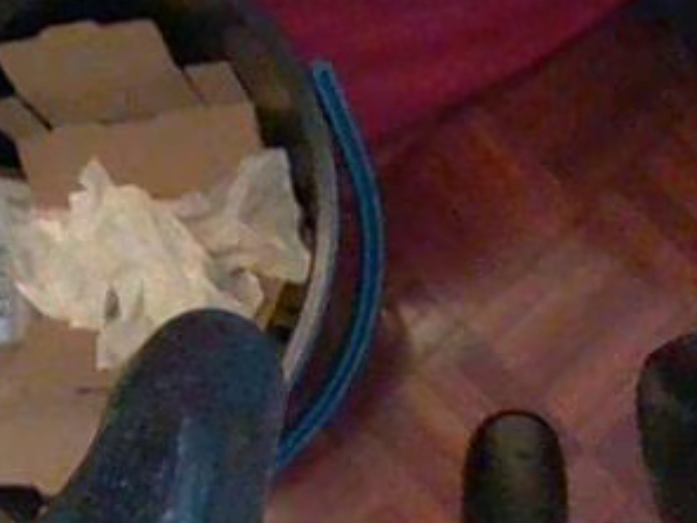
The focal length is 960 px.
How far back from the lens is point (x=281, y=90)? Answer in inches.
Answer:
17.6in, roughly.
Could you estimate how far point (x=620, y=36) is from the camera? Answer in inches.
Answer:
About 27.2in.
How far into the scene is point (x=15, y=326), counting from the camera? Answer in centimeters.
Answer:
It's 56.4cm away.
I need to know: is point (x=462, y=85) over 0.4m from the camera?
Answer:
yep
